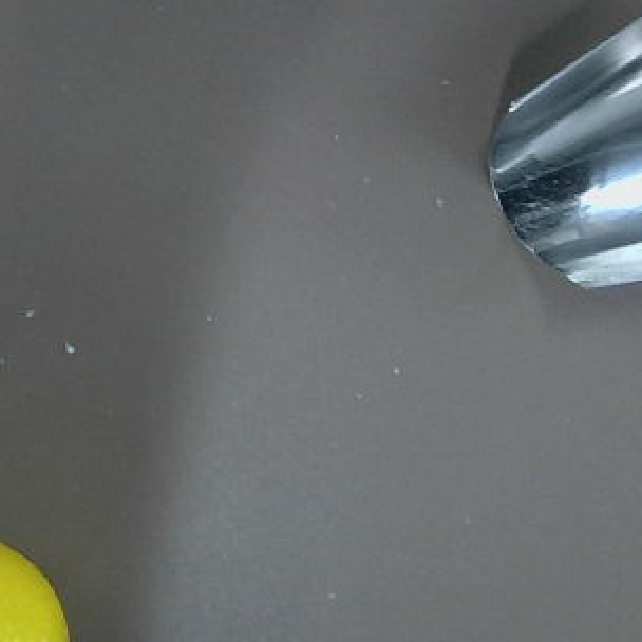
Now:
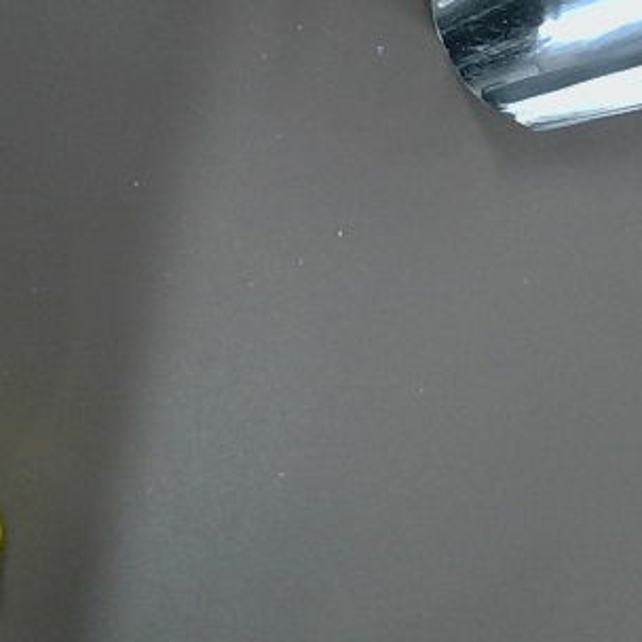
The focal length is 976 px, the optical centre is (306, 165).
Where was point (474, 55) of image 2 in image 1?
[528, 214]
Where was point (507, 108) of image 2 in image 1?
[558, 265]
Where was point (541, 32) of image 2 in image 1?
[590, 198]
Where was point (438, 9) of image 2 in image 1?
[496, 172]
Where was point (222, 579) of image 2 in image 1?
out of view
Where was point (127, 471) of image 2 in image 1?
[187, 589]
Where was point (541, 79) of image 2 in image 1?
[588, 242]
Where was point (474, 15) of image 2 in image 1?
[530, 177]
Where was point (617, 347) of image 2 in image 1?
out of view
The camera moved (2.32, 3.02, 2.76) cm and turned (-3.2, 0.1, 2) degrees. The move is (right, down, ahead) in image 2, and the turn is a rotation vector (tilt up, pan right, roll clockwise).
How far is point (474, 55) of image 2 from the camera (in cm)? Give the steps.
In image 1: (528, 214)
Lens distortion: small
With the camera's turn undone = (528, 214) rotated by (3.2, -0.1, -2) degrees = (527, 152)
Disparity in y = 152 - 55 = 97 px
Pixels from centre = 152 - 165 = -13 px
Depth = (focal length · move down - pixels from centre · move ahead) / disparity = (976 · 3.02 - (-13) · 2.76) / 97 = (2947.52 - (-35.88)) / 97 = 2983.4 / 97 = 30.8 cm
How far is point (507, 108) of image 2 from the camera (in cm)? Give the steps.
In image 1: (558, 265)
Lens distortion: small
With the camera's turn undone = (558, 265) rotated by (3.2, -0.1, -2) degrees = (558, 201)
Disparity in y = 201 - 108 = 93 px
Pixels from centre = 201 - 165 = 36 px
Depth = (focal length · move down - pixels from centre · move ahead) / disparity = (976 · 3.02 - 36 · 2.76) / 93 = (2947.52 - 99.36) / 93 = 2848.16 / 93 = 30.6 cm
